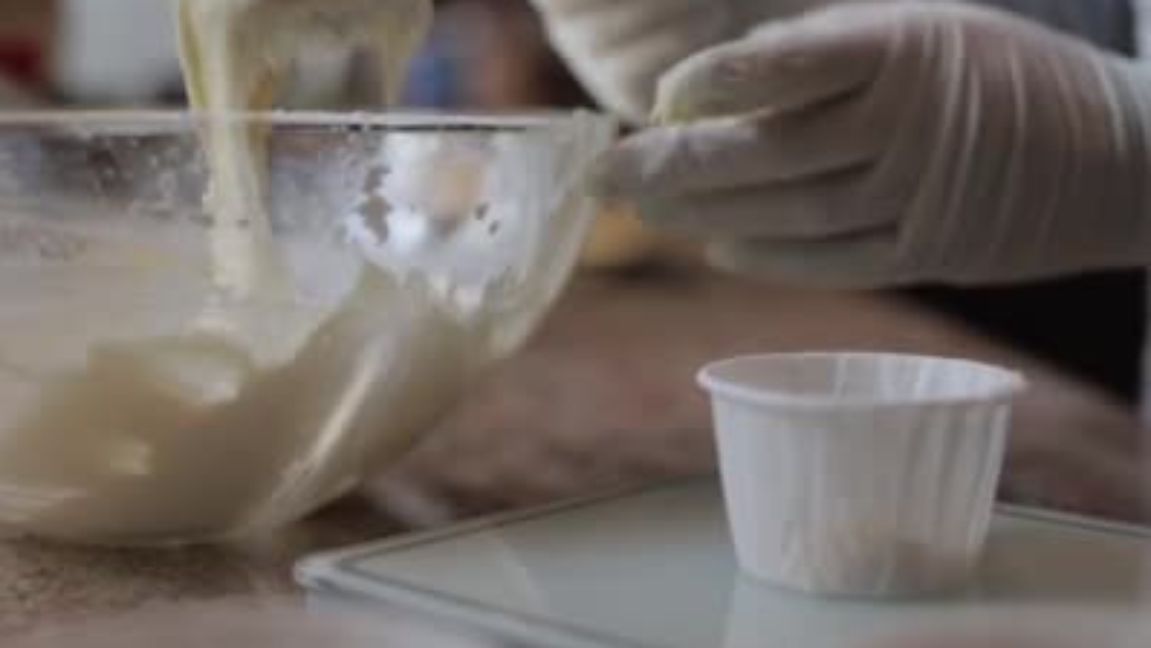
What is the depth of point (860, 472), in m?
0.582
